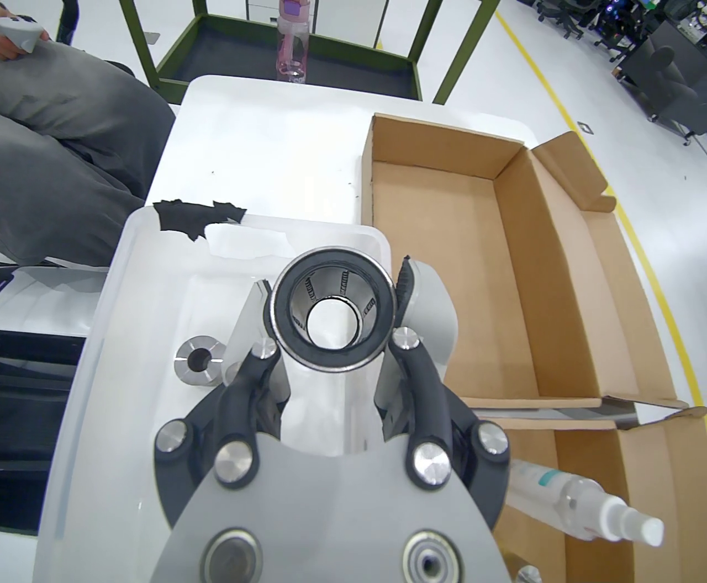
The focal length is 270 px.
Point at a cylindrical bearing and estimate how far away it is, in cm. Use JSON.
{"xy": [200, 357], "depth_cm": 21.1}
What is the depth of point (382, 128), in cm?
33.1
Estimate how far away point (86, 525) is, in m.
0.143
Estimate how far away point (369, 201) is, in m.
0.283
